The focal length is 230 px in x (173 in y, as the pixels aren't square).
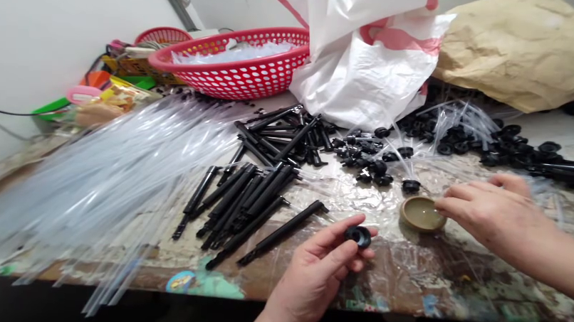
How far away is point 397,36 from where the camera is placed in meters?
0.397

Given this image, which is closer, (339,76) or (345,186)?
(345,186)

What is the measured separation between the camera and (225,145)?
0.518m

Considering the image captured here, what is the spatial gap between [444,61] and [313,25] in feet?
1.053

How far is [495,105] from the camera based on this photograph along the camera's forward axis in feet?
1.274

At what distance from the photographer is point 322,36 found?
433mm

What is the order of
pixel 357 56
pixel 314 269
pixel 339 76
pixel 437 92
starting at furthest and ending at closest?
pixel 437 92 > pixel 339 76 > pixel 357 56 > pixel 314 269

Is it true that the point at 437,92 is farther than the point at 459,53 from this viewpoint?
Yes

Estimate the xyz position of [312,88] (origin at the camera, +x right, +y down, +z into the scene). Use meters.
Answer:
(0.057, -0.222, 0.499)

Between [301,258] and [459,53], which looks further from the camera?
[459,53]

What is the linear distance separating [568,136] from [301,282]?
1.916 feet

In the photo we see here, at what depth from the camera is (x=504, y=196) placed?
0.194 meters

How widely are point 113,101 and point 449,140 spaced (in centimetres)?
74.5

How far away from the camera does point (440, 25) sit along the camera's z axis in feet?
1.179

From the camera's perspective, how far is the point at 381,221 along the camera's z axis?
0.320m

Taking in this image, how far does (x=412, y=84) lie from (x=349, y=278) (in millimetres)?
423

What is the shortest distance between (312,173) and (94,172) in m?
0.369

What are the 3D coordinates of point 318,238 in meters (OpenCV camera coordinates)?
(0.038, 0.114, 0.272)

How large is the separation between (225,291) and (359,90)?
43.8 cm

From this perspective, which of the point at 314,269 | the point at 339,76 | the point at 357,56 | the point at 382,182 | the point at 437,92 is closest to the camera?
the point at 314,269

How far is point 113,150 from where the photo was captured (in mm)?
499

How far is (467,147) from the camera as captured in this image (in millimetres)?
361

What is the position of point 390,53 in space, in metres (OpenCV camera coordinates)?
(0.209, -0.291, 0.397)
